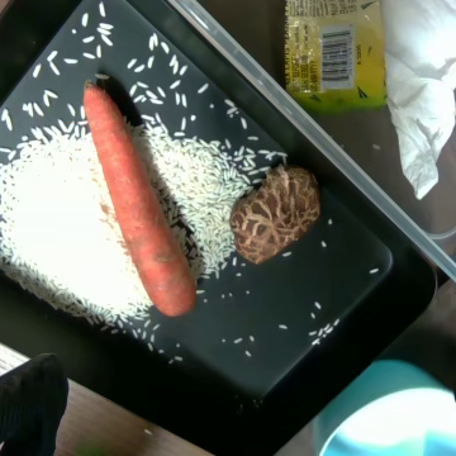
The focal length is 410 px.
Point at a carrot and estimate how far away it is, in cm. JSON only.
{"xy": [161, 264], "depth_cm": 22.9}
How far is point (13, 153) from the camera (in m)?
0.224
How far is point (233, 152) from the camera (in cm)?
24.4
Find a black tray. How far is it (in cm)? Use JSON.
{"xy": [234, 400], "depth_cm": 30.8}
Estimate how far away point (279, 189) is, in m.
0.236
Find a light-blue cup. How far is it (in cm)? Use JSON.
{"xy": [392, 417], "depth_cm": 33.8}
